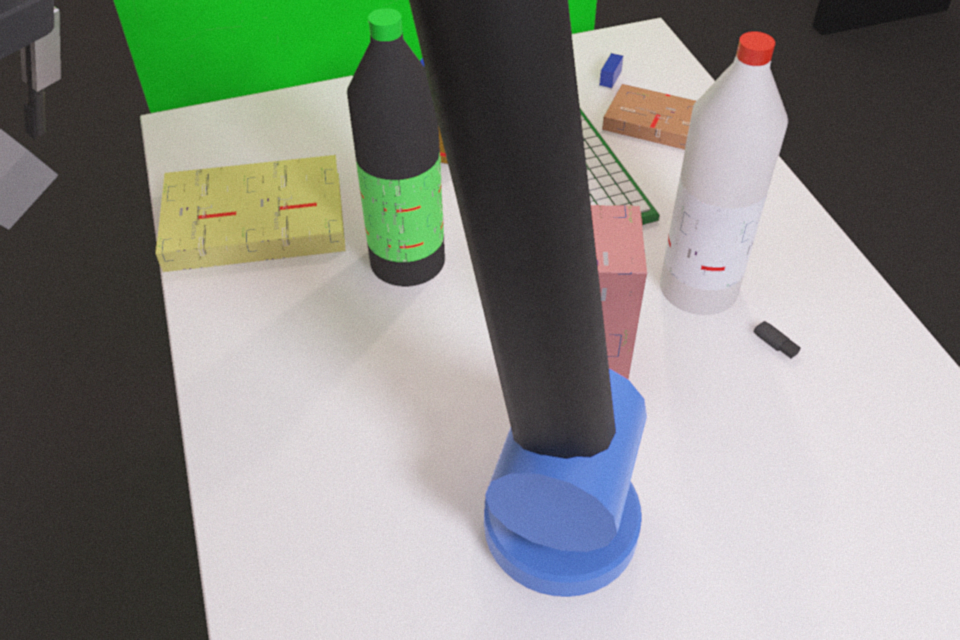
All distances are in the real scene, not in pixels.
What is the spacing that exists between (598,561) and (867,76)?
2.53 meters

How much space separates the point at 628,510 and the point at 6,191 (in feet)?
1.88

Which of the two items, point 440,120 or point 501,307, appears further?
point 501,307

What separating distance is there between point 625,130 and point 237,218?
51.2 centimetres

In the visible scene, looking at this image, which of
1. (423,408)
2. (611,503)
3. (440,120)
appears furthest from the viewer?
(423,408)

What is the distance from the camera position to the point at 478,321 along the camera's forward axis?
3.353ft

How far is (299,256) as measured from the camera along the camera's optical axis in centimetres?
109.2

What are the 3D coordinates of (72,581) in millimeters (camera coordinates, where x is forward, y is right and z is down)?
(1783, -777, 499)

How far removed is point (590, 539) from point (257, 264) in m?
0.54

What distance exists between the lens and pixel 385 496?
0.88 metres

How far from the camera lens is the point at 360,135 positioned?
91.6 centimetres

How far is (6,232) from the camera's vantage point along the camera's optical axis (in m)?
2.44

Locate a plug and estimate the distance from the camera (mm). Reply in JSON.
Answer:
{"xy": [776, 339], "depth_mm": 984}

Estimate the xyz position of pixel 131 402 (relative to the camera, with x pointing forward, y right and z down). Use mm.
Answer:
(2065, -770, 182)

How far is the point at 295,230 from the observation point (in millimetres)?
1077

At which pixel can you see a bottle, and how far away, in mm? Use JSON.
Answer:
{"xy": [724, 182], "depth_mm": 887}

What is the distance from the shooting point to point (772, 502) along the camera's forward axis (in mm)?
868

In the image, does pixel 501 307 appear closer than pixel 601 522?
Yes

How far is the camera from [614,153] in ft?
3.92
